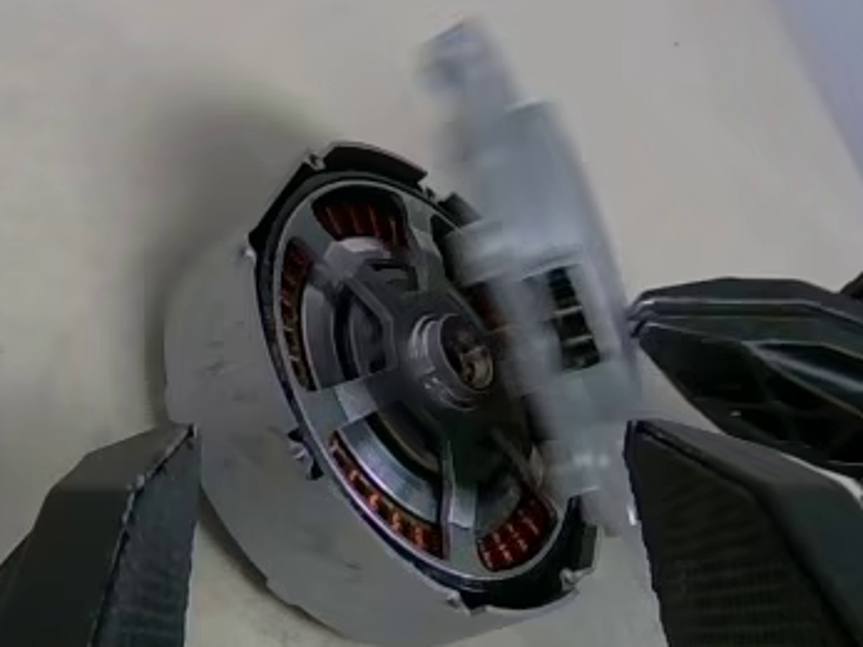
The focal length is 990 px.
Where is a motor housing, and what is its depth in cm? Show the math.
Location: (247, 491)
Endpoints: (276, 198), (450, 643)
Size in the image = √((450 − 276)² + (643 − 198)²) = 478 px
Actual size ≈ 7.6 cm
Depth = focal length × actual size / size in the image = 990 × 7.6 / 478 = 15.7 cm
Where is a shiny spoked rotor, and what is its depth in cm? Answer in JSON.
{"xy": [386, 431], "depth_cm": 15.1}
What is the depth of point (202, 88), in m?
0.202
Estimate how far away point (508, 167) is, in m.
0.156
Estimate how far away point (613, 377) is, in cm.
15.5
